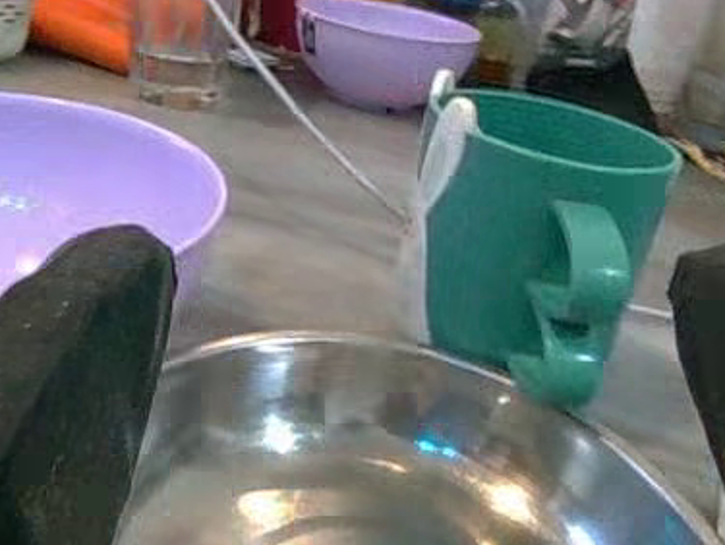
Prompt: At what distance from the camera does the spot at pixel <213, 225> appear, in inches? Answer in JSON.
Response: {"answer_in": 8.2}

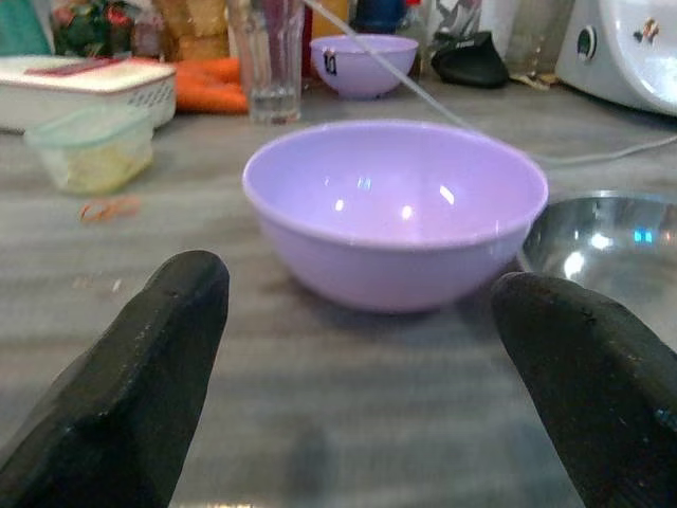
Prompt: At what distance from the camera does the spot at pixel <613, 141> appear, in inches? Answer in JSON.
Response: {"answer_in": 17.0}

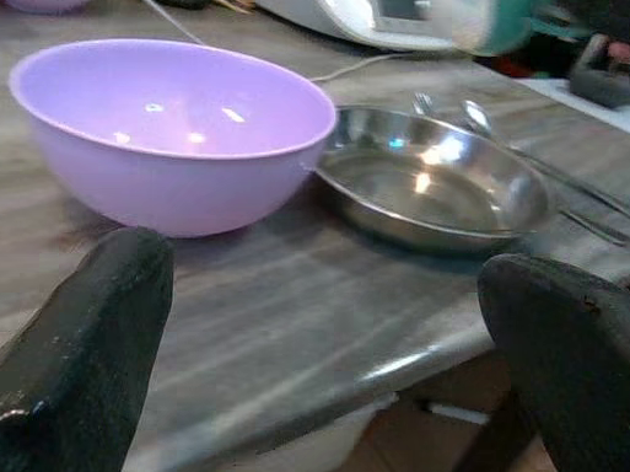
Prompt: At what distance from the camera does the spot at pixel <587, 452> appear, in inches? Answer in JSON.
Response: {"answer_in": 2.9}

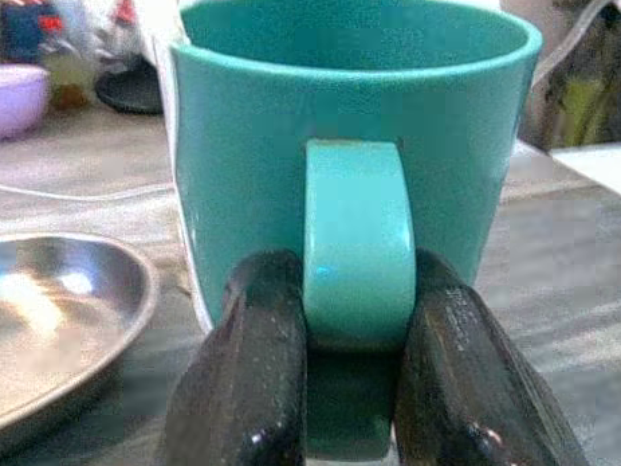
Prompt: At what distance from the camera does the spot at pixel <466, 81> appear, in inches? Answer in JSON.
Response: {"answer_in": 3.4}

